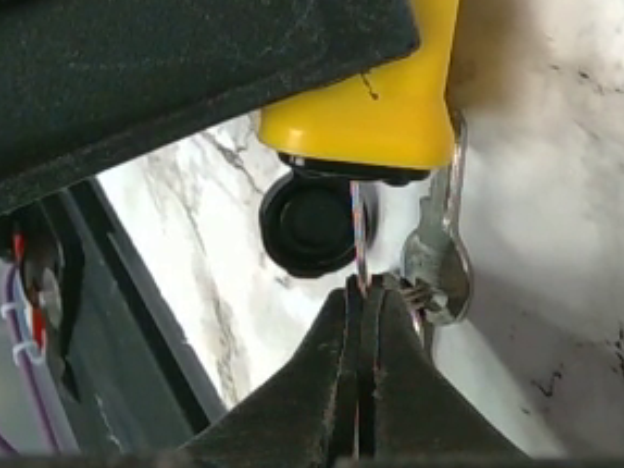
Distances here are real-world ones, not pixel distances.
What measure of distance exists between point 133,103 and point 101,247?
0.937ft

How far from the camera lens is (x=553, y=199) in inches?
5.18

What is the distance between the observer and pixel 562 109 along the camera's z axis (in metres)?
0.127

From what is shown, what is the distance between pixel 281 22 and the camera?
107mm

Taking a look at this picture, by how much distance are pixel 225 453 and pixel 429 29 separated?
0.207 ft

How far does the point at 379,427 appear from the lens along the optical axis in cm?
8.7

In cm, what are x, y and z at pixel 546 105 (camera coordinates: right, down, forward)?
(3.7, -2.0, 13.0)

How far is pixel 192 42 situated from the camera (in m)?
0.107

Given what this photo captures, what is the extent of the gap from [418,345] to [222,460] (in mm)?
42

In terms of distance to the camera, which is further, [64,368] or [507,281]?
[64,368]

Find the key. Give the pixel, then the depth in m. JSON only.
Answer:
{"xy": [442, 244], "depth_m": 0.155}

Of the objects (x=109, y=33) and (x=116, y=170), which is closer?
(x=109, y=33)

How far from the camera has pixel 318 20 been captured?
4.20 inches

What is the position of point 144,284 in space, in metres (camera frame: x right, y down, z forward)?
(-0.064, 0.019, 0.339)

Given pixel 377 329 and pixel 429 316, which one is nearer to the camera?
pixel 377 329

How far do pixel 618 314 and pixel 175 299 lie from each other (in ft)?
0.654

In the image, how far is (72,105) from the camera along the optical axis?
0.358ft

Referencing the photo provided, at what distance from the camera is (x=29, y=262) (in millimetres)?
464
